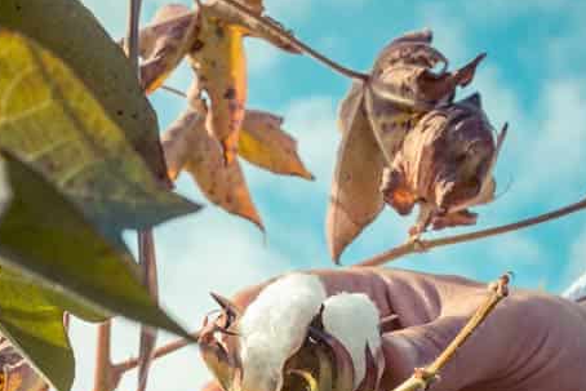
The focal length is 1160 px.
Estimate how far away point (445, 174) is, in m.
0.450
